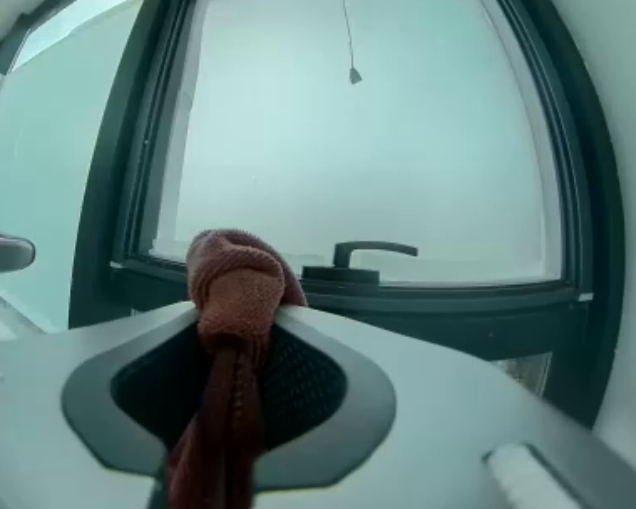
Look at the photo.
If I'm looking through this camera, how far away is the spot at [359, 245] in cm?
41.5
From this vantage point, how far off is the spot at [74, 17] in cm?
47.4
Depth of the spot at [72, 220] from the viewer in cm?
48.7
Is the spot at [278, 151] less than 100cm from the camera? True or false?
true
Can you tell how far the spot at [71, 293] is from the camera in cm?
37.3
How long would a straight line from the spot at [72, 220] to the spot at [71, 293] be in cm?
27.4
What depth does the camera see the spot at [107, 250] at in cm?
38.3
